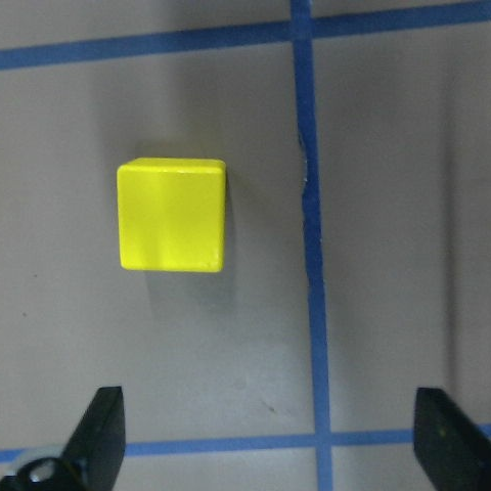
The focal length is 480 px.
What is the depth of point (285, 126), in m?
0.260
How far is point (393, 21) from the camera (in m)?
0.243
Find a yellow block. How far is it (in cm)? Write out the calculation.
Pixel: (171, 215)
Opposite edges: (118, 215), (225, 215)
Size in pixels = 225 - 118 = 107 px
True size ~ 5.1 cm
Depth = focal length * true size / size in pixels = 480 * 5.1 / 107 = 22.9 cm
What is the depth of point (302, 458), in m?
0.320
